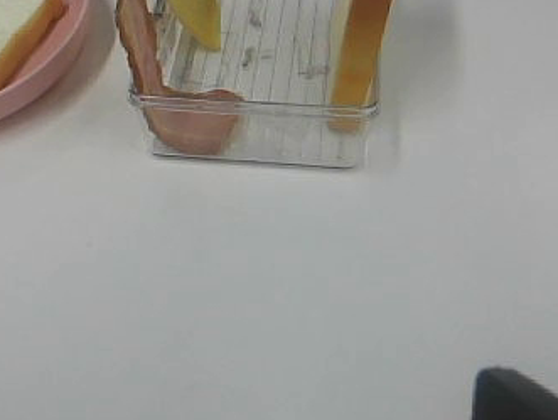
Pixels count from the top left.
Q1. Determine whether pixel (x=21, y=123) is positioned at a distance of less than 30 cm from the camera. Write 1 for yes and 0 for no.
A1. 0

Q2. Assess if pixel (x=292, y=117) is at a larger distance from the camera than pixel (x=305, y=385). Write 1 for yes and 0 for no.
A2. 1

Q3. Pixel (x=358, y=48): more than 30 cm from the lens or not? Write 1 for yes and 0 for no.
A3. 1

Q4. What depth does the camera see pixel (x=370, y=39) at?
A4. Roughly 43.9 cm.

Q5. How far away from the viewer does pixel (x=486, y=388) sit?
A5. Roughly 11.7 cm from the viewpoint.

